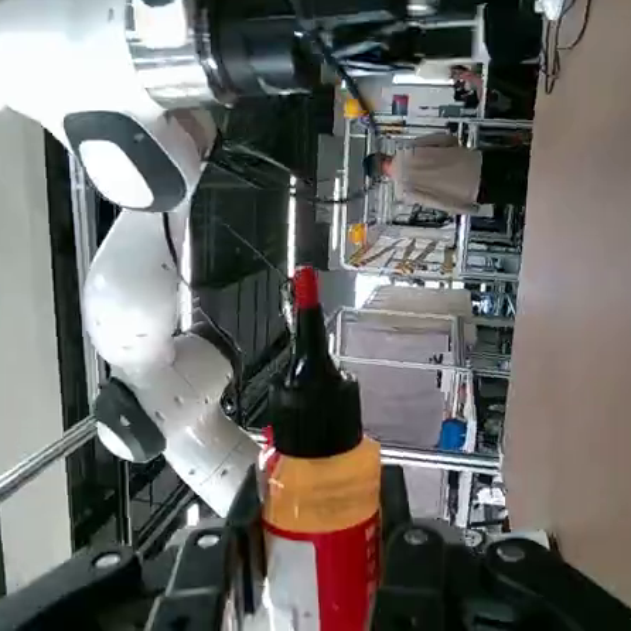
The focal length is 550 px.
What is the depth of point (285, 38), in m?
0.365
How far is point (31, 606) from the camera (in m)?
0.091
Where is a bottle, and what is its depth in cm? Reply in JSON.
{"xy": [321, 476], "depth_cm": 12.3}
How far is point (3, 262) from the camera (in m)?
2.616
